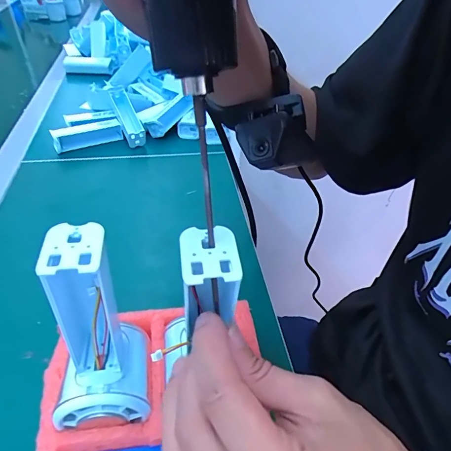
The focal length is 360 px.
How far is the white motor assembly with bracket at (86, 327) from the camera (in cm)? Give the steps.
Edges: (82, 224), (104, 423)
Physical span ≈ 11.0 cm
Span in pixels = √((104 - 82)² + (423 - 224)²) = 200 px
Distance = focal length · physical span / span in pixels = 360 · 11.0 / 200 = 19.8 cm
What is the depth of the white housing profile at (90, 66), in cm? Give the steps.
Edges: (63, 64), (112, 66)
Physical span ≈ 11.1 cm
Span in pixels = √((112 - 63)² + (66 - 64)²) = 49 px
Distance = focal length · physical span / span in pixels = 360 · 11.1 / 49 = 81.6 cm
